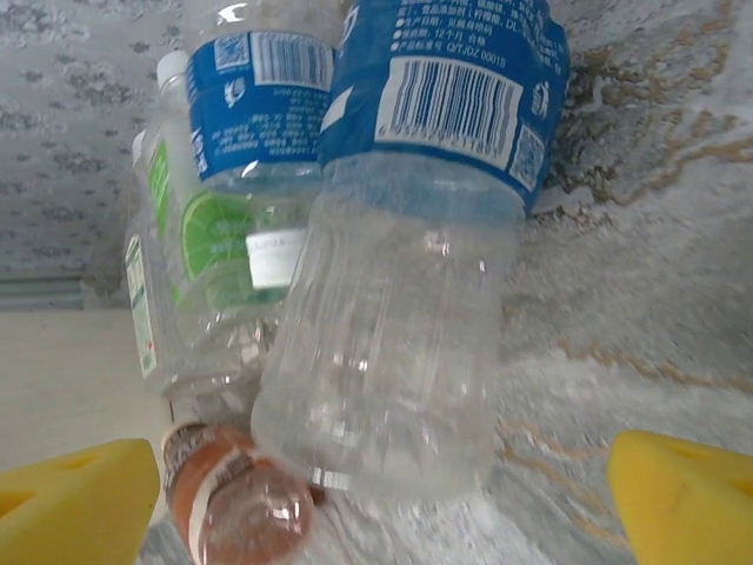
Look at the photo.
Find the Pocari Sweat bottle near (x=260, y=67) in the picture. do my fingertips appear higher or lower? lower
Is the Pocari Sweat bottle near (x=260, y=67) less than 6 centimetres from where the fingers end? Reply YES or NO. NO
